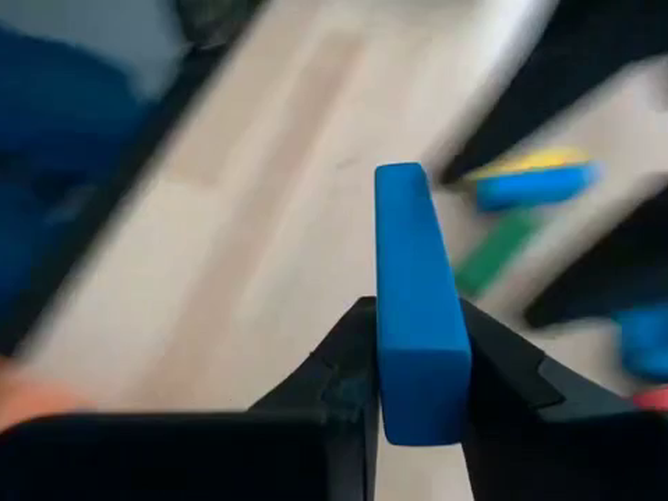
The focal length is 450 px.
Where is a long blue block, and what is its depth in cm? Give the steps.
Location: (423, 334)
Edge pixels: (378, 305), (459, 303)
Apparent size = √((459 - 378)² + (305 - 303)²) = 81 px
True size ≈ 1.4 cm
Distance from the camera = focal length · true size / apparent size = 450 · 1.4 / 81 = 7.8 cm
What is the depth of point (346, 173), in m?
0.323
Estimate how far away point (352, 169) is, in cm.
32.5
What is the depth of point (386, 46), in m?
0.384
